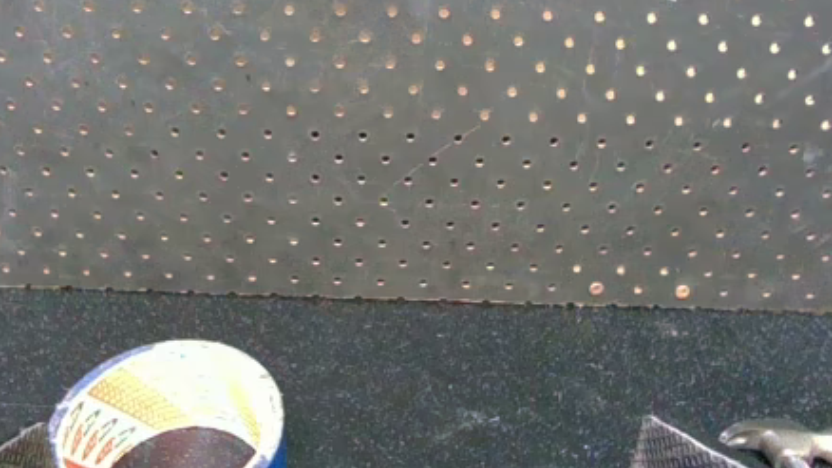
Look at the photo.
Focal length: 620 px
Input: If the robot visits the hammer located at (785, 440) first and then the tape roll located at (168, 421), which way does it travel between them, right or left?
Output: Left
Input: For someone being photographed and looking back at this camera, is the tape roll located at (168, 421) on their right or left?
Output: Right
